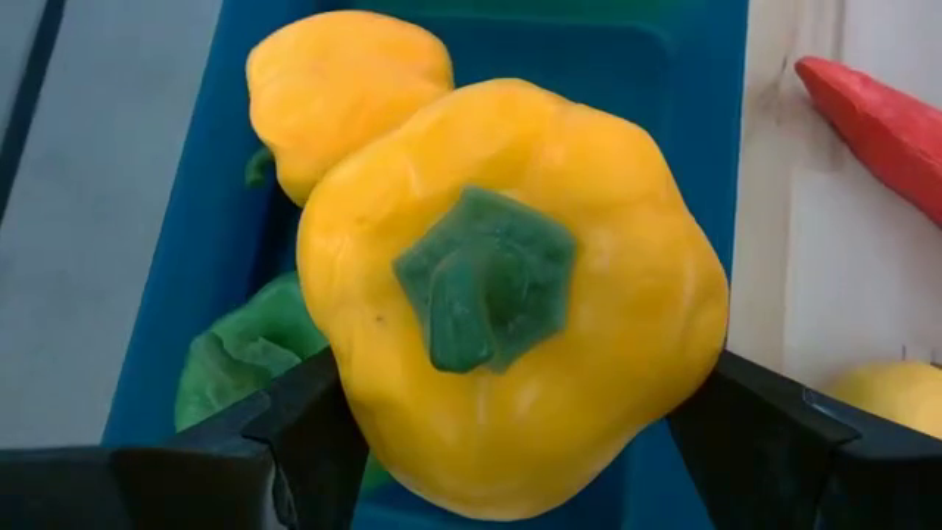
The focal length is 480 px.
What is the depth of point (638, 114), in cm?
21.7
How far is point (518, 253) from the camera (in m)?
0.068
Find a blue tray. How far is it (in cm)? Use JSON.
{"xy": [178, 252], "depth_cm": 16.8}
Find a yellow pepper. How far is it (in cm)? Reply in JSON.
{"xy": [507, 280], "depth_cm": 6.7}
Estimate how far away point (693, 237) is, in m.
0.072
